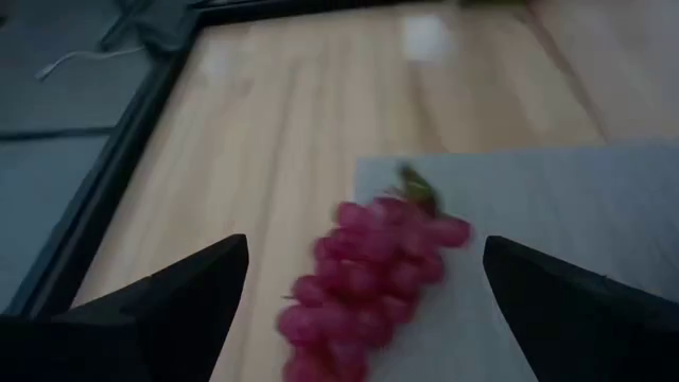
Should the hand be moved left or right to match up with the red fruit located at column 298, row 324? left
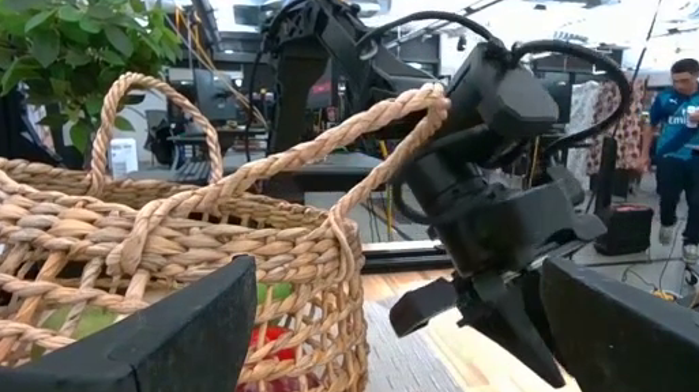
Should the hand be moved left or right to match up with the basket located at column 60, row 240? left
